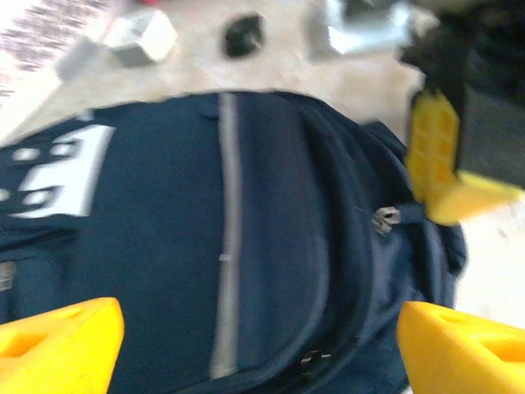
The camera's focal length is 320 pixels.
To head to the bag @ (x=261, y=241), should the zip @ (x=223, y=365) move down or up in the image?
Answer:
up
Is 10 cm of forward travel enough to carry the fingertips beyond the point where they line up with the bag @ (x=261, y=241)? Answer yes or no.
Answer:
yes
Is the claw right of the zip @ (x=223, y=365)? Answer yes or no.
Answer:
yes
